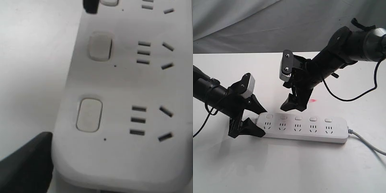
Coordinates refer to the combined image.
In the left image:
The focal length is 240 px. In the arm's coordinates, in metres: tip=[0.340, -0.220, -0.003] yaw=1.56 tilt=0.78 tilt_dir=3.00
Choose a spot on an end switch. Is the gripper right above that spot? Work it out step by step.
End switch: at (89, 115)
Where the gripper would land: (124, 157)
Gap right in the image ~ -0.019 m
Gap up in the image ~ 0.018 m
Image right, in the arm's axes = (cos(yaw), sin(yaw)) = (cos(1.56), sin(1.56)) = (0.011, 1.000)
Image up, in the arm's axes = (-sin(yaw), cos(yaw)) = (-1.000, 0.011)
Move = gap right * image right + gap up * image up = -0.019 * (0.011, 1.000) + 0.018 * (-1.000, 0.011) = (-0.018, -0.019) m
Target = tip + move = (0.340, -0.220) + (-0.018, -0.019) = (0.322, -0.239) m
Length of the move = sqrt((-0.018)**2 + (-0.019)**2) = 0.026 m
Lined up (within 0.02 m)? 0.026 >= 0.02, so no
